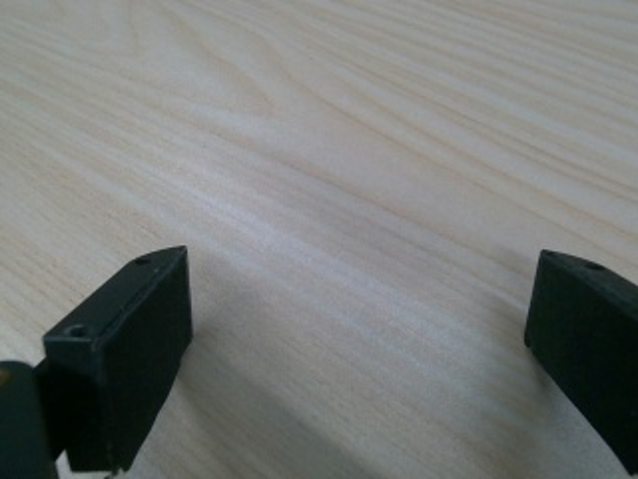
### Is the camera closer to the surface at column 168, row 444 than to the surface at column 88, row 144?
yes

### How far away does the surface at column 479, row 416 sit from the point where this was shot?
94 millimetres

### What's the camera depth reading for the surface at column 367, row 112?
138 millimetres

### How far is the surface at column 505, row 212 from me, looking through this camera?
120 millimetres

### Work out which of the surface at column 609, row 388 and the surface at column 345, row 234 is closer to the camera.
the surface at column 609, row 388

### How far is the surface at column 367, row 112 from the surface at column 609, row 388?
100 millimetres

